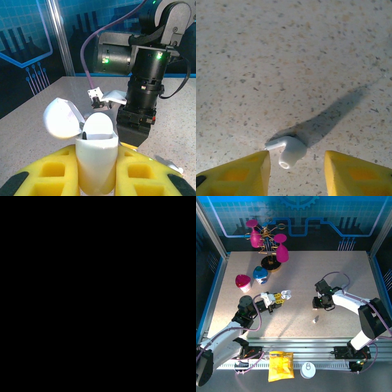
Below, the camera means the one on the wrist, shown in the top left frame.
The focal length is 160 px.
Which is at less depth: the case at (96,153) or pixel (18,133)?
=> the case at (96,153)
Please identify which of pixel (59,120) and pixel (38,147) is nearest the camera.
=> pixel (59,120)
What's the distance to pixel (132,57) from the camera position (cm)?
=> 24.4 cm
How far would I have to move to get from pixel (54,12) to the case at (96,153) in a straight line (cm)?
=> 86.8 cm
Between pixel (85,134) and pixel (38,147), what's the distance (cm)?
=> 40.6 cm
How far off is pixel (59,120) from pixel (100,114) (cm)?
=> 2.1 cm
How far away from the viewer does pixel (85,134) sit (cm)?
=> 7.5 cm
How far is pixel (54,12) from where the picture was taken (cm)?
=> 78.0 cm
